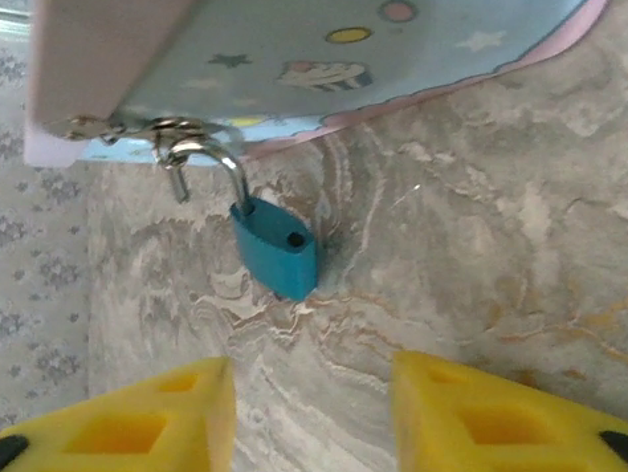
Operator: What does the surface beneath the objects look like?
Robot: It is a grey and brown surface with a swirling, marble-like pattern.
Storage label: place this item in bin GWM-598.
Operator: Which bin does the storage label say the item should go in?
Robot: The item should go in bin GWM-598.
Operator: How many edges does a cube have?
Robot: Twelve
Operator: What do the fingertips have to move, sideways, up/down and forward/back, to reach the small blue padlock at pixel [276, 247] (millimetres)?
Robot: left 9 mm; up 1 mm; forward 43 mm
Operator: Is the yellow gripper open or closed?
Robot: Open
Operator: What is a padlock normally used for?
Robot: Locking things shut
